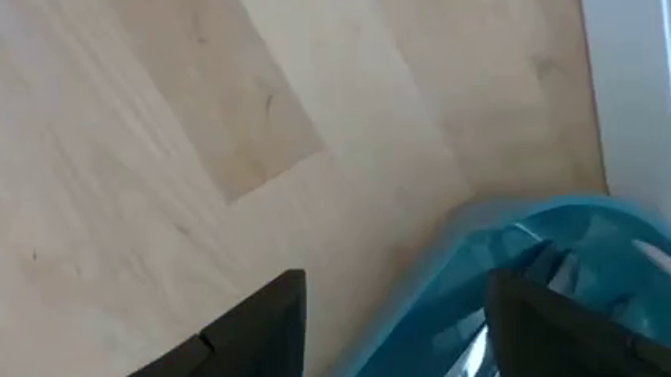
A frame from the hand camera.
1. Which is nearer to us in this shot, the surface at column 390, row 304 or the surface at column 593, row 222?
The surface at column 593, row 222
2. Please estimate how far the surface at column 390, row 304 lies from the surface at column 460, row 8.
12.3 cm
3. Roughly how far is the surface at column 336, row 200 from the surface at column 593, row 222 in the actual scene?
10.3 cm
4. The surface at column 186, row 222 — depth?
22.3 cm
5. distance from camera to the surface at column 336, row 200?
22.3 cm
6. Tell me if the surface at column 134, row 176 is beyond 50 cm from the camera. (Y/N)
N
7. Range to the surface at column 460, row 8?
21.3 cm
